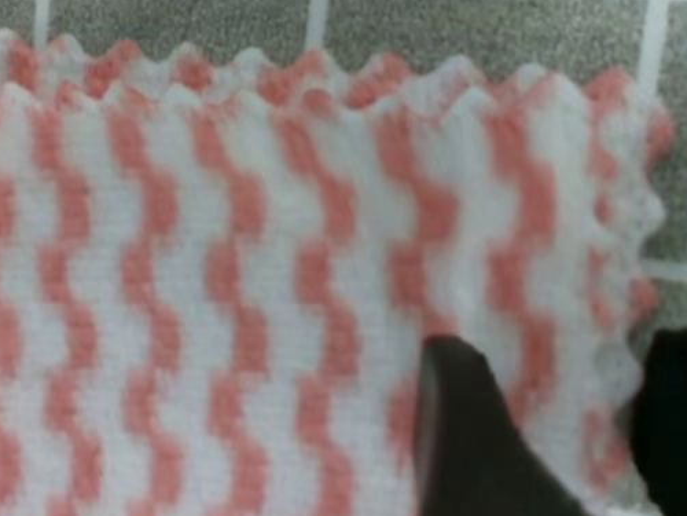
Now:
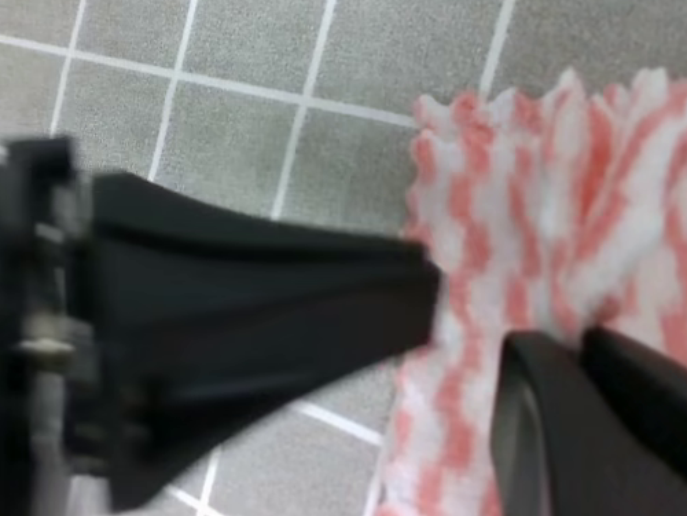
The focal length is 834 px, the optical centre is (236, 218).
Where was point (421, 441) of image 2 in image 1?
out of view
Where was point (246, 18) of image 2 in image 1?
out of view
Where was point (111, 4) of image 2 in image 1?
out of view
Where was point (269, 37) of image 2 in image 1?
out of view
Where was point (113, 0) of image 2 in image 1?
out of view
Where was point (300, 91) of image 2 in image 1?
out of view
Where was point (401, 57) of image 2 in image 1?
out of view
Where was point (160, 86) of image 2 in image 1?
out of view
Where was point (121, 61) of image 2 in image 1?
out of view
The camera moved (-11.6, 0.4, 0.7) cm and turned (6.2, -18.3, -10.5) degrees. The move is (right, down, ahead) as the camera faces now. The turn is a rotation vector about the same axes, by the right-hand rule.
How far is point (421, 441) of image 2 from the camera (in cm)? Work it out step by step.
Match in image 1: out of view, so can't triangulate
Estimated depth ≈ 19.8 cm
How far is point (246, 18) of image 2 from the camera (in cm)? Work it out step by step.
Match in image 1: out of view, so can't triangulate
Estimated depth ≈ 23.7 cm
